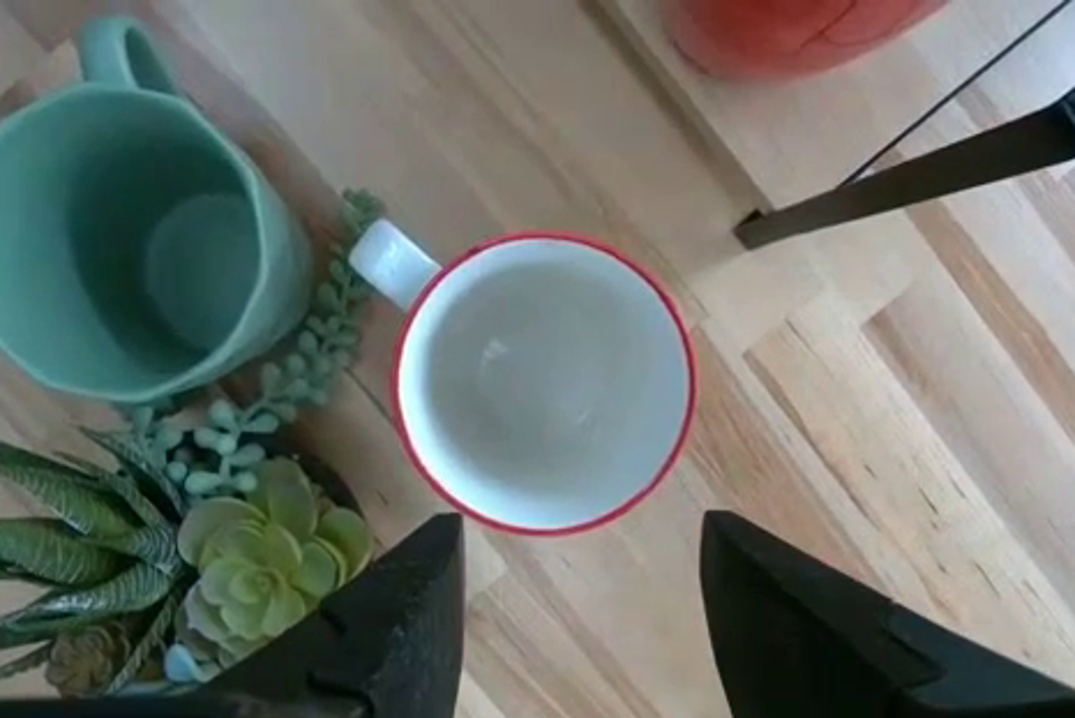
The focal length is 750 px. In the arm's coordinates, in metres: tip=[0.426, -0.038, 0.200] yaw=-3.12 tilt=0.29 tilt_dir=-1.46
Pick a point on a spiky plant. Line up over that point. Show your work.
Spiky plant: pixel (93, 552)
Spot straight below the gripper: (557, 428)
Error right in the picture ~ -0.138 m
Error up in the picture ~ -0.029 m
Picture right, in the arm's axes = (cos(yaw), sin(yaw)) = (cos(-3.12), sin(-3.12)) = (-1.000, -0.022)
Picture up, in the arm's axes = (-sin(yaw), cos(yaw)) = (0.022, -1.000)
Move = error right * picture right + error up * picture up = -0.138 * (-1.000, -0.022) + (-0.029) * (0.022, -1.000) = (0.137, 0.032) m
Target = tip + move = (0.426, -0.038) + (0.137, 0.032) = (0.563, -0.006) m
Distance to move = sqrt(0.137**2 + 0.032**2) = 0.141 m
Lined up before the move (within 0.02 m)? 0.141 >= 0.02, so no
